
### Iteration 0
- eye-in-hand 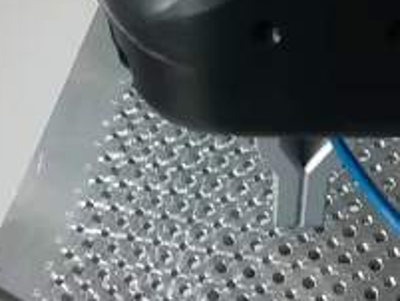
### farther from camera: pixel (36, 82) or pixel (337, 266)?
pixel (36, 82)


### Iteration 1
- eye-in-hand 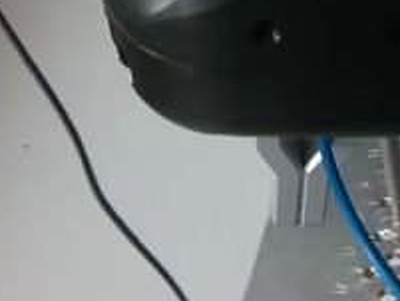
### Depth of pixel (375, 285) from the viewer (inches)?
approx. 11.3 inches


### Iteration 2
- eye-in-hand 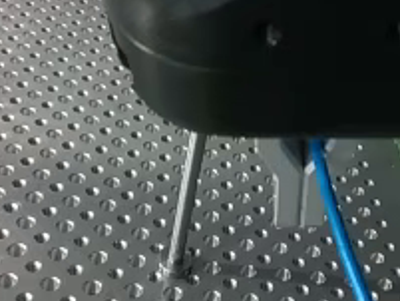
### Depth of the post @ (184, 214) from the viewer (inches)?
approx. 11.6 inches

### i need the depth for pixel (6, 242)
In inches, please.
approx. 12.6 inches

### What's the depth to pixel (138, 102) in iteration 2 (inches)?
approx. 17.5 inches

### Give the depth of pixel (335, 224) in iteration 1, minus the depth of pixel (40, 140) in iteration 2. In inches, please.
-3.0 inches

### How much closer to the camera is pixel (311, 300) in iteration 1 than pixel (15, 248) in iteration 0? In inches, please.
6.0 inches

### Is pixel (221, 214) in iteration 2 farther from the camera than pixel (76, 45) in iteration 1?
nope

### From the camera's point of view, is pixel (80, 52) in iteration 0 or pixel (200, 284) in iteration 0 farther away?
pixel (80, 52) in iteration 0

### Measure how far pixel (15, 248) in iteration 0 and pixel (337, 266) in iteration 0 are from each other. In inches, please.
approx. 9.1 inches

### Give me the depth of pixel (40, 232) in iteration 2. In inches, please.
approx. 12.9 inches

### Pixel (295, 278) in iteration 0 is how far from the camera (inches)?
approx. 15.2 inches

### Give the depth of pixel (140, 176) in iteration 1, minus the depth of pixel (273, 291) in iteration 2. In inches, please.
33.5 inches

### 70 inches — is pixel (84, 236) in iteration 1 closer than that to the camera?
yep

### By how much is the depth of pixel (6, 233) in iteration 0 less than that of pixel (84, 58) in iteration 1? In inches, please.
38.2 inches

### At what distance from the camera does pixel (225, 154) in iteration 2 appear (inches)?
approx. 16.0 inches

